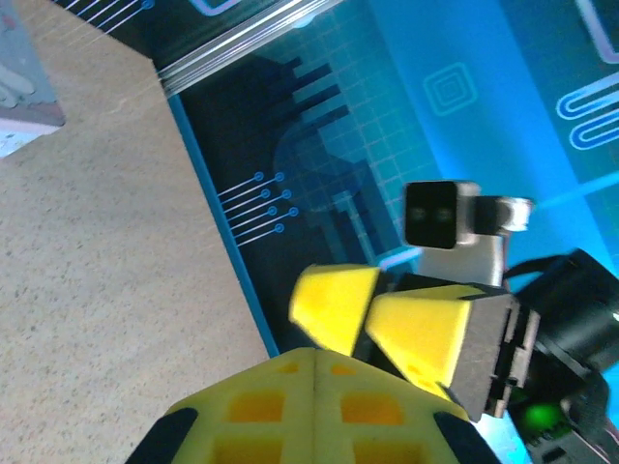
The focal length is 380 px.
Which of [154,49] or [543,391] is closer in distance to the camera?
[543,391]

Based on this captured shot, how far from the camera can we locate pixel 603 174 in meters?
0.599

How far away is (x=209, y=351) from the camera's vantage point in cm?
53.1

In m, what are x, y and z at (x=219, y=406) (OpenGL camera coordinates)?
(-0.016, -0.030, -0.065)

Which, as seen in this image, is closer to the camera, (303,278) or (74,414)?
(303,278)

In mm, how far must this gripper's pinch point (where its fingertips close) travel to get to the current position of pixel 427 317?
71

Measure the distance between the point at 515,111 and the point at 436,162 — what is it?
15.0cm

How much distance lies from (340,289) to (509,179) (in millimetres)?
554

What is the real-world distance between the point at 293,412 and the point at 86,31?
667mm

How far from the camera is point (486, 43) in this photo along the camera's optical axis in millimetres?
638

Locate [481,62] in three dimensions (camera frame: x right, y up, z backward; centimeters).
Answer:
(29.5, 29.1, -64.1)

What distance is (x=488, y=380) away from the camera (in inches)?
6.37

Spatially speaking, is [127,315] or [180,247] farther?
[180,247]

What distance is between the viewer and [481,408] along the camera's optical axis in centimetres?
16.0

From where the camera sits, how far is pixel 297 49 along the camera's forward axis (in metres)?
0.718

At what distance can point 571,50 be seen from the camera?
1.989ft

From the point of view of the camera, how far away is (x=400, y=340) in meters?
0.147

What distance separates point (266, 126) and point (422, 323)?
0.656 m

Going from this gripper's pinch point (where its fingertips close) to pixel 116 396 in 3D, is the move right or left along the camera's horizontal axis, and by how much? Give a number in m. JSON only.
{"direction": "left", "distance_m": 0.190}

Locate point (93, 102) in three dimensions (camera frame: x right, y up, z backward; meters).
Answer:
(-0.290, 0.172, -0.500)

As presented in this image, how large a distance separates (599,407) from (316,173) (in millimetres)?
555

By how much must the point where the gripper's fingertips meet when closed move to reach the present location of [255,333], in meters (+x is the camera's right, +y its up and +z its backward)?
(-0.097, -0.148, -0.582)

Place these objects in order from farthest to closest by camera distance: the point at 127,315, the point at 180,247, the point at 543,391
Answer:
the point at 180,247 > the point at 127,315 > the point at 543,391

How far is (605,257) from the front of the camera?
603 mm

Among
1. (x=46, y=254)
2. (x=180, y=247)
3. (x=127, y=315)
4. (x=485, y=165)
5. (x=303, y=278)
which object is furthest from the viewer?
(x=485, y=165)

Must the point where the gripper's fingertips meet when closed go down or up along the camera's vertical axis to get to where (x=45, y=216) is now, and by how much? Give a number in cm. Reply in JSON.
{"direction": "up", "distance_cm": 4.9}

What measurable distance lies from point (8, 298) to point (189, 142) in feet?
1.691
